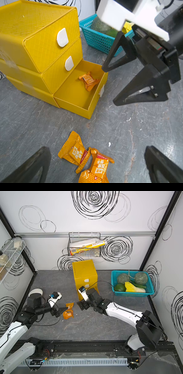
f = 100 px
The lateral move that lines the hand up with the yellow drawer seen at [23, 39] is 13 centimeters left.
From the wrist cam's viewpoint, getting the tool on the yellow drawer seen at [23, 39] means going up.
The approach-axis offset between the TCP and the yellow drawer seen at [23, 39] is 14 centimeters.
